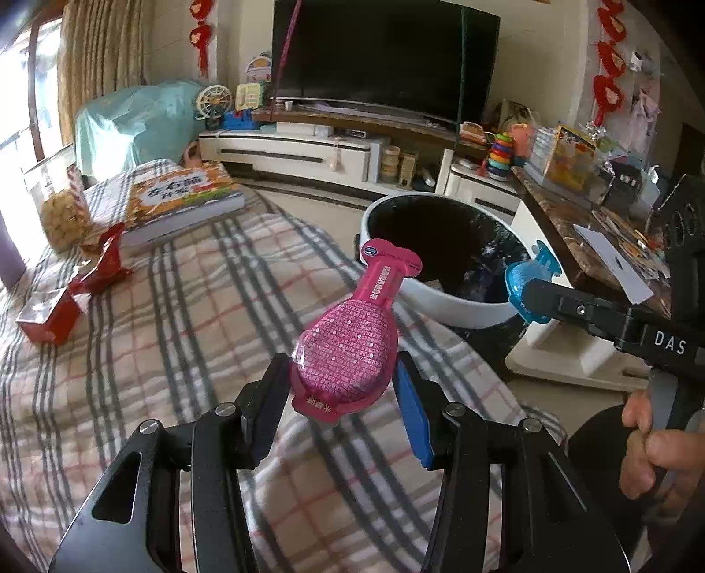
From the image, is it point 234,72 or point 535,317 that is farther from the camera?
point 234,72

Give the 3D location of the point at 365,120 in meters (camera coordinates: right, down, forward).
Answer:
(0.127, -0.839, 1.150)

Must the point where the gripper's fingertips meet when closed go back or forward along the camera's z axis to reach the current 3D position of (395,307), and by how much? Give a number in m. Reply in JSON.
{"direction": "forward", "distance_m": 0.070}

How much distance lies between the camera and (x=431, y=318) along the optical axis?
0.657 feet

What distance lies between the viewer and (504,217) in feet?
3.73

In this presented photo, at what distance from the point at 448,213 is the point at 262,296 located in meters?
0.27

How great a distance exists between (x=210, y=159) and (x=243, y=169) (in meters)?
0.28

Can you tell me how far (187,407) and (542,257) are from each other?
0.28 metres

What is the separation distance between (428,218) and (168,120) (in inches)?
69.47

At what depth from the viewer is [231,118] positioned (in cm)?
138.0

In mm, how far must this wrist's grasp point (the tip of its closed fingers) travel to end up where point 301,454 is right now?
60

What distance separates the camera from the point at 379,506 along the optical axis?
0.12m

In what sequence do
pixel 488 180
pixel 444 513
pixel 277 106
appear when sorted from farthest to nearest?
pixel 277 106
pixel 488 180
pixel 444 513

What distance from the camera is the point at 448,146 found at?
1.08 m

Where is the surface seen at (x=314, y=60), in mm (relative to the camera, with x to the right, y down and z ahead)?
(-137, -1261, 1093)

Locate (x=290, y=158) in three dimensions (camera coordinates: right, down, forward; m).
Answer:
(-0.271, -0.729, 1.358)

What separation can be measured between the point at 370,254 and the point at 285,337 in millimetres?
89

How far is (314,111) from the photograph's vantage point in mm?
1245

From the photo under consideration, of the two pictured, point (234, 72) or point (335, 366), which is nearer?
point (335, 366)

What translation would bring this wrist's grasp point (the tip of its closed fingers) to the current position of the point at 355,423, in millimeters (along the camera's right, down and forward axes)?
(10, 46, 20)

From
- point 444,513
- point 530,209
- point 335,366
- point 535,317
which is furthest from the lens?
point 530,209

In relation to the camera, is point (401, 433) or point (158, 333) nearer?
point (401, 433)

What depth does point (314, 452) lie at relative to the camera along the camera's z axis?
13.4 cm

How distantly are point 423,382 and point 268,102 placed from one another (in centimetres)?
179.0

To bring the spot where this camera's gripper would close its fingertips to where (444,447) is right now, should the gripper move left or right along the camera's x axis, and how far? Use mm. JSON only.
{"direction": "right", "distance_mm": 31}

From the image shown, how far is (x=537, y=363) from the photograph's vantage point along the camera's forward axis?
61.5 cm

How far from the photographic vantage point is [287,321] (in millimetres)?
203
